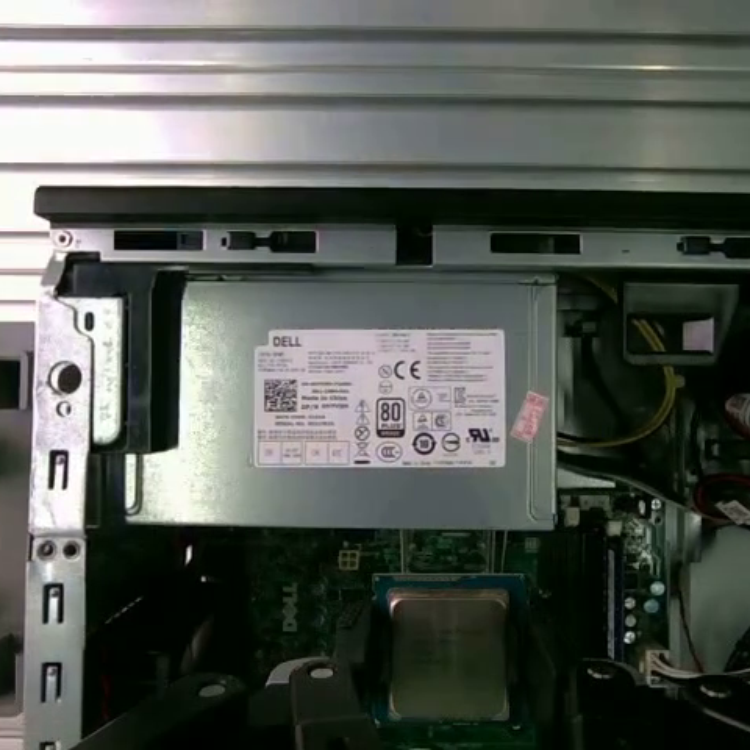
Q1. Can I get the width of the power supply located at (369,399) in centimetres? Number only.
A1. 7.9

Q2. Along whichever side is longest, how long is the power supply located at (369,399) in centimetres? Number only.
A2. 11.6

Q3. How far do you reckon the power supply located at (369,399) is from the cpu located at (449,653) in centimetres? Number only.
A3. 7.7

